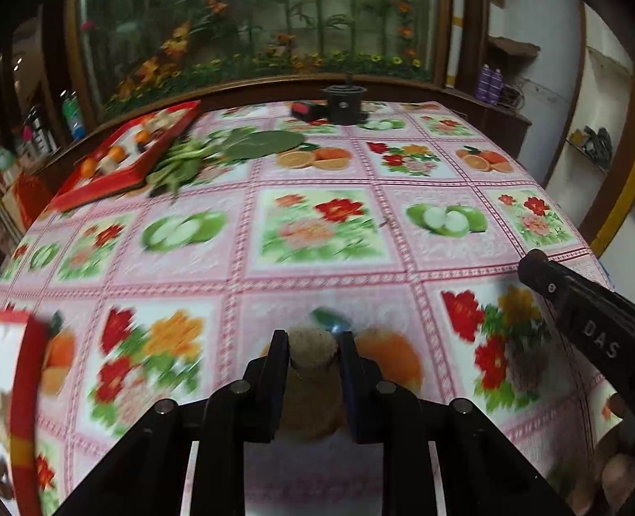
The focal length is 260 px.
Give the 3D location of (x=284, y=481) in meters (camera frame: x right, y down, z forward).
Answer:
(-0.014, 0.097, 0.080)

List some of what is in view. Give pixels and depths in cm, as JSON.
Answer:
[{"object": "worktop", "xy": [316, 290], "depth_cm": 15.0}]

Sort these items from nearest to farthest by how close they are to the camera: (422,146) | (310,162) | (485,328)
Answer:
(485,328)
(310,162)
(422,146)

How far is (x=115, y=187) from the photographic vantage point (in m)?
0.231

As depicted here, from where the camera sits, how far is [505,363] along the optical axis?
0.372 feet

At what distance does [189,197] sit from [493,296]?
0.268 m

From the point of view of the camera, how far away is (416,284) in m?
0.154

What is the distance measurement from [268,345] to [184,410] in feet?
0.214

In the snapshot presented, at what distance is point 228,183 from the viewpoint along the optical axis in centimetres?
23.2

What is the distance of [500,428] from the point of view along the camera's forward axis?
0.088 meters

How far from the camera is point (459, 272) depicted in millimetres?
160

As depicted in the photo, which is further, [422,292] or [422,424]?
[422,292]

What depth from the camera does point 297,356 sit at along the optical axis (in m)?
0.110

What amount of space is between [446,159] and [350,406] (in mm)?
302

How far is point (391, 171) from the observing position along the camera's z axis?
248 mm

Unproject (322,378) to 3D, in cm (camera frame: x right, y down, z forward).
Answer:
(0.3, 5.8, 11.6)

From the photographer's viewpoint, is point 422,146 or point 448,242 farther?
point 422,146

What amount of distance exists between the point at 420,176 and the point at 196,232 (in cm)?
22.1
